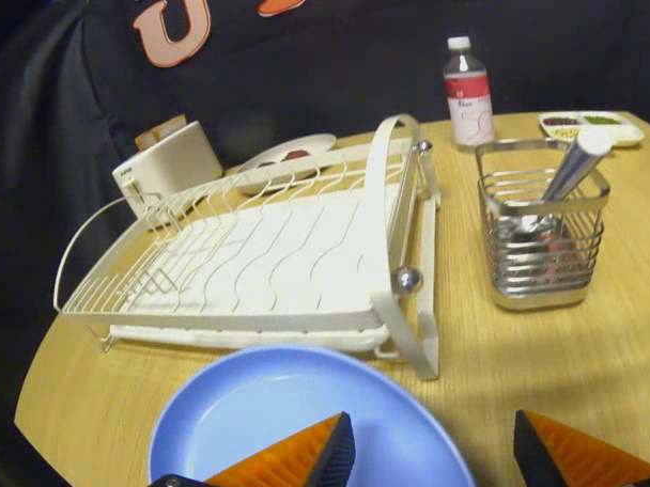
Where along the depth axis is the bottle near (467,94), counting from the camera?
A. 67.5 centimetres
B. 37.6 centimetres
B
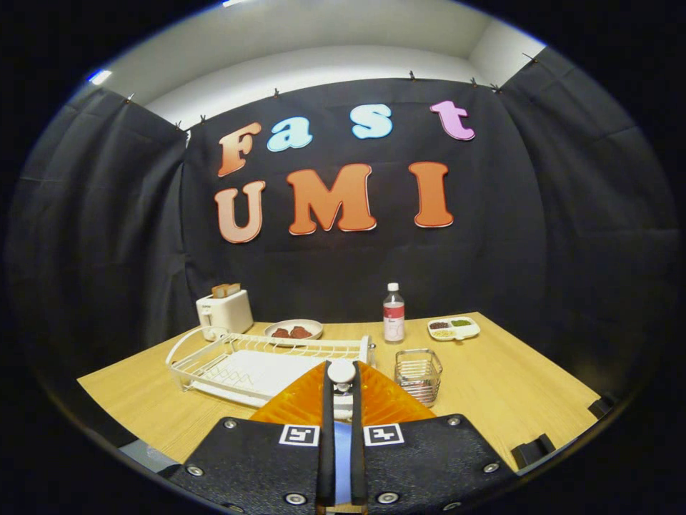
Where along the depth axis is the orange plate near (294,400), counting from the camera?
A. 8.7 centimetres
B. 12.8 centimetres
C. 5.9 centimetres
A
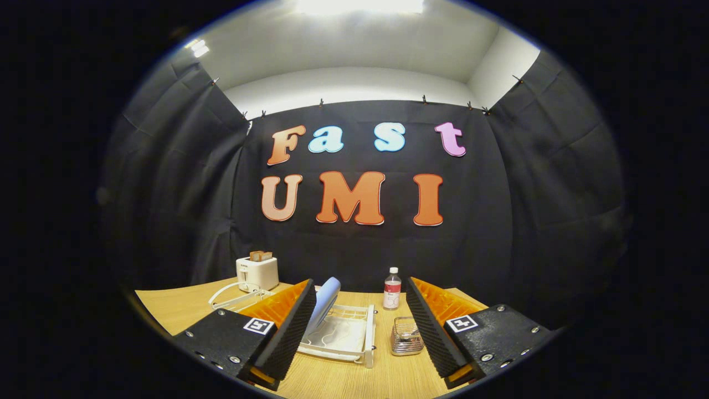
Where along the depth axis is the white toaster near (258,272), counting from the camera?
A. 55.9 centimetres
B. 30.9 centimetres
A
